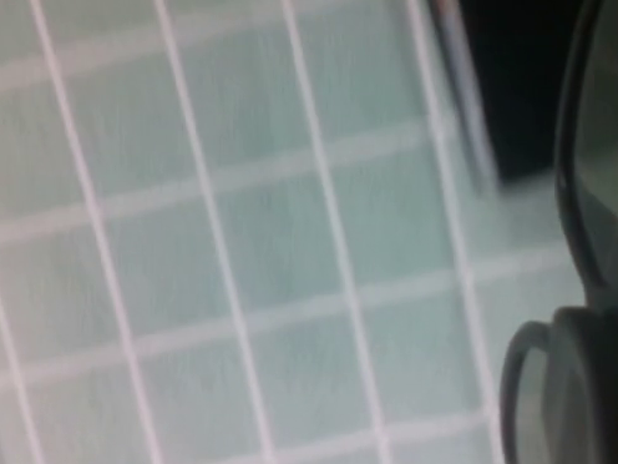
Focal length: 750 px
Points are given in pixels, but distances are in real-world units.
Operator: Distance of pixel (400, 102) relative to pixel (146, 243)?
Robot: 98 mm
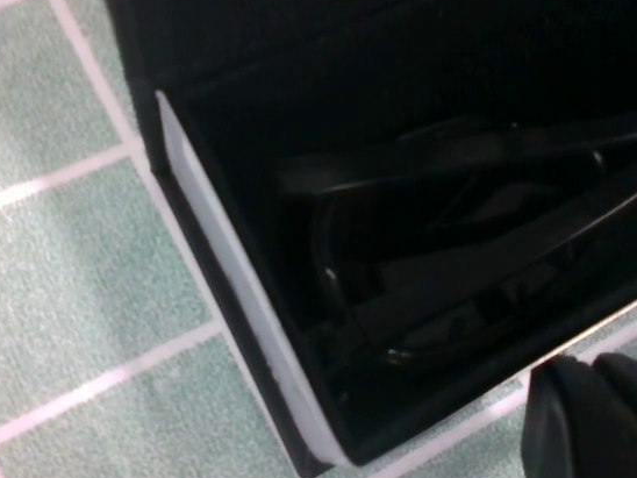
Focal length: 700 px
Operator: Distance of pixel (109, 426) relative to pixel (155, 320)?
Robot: 20 mm
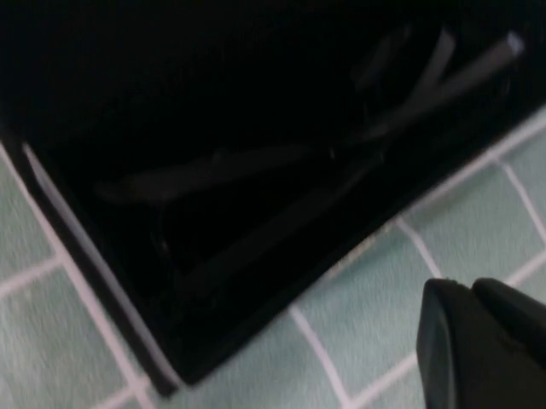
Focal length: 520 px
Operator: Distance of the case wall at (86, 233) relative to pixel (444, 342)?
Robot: 80 mm
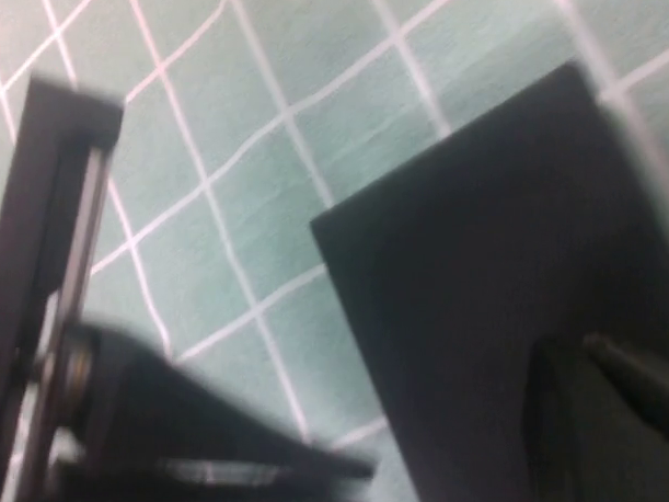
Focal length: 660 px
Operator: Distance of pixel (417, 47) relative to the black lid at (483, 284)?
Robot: 69 mm
